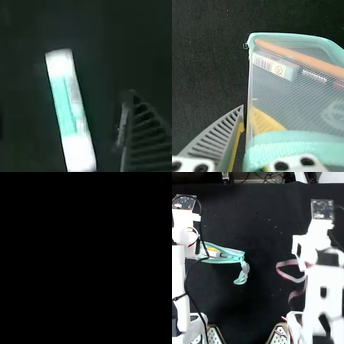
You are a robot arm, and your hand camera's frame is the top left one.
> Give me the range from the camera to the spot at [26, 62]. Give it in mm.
269mm
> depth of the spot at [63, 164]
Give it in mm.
263mm
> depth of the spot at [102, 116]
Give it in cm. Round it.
27cm
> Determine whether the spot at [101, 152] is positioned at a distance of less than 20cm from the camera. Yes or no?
no
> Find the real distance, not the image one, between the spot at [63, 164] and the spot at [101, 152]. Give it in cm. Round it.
3cm
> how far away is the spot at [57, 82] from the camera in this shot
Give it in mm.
267mm
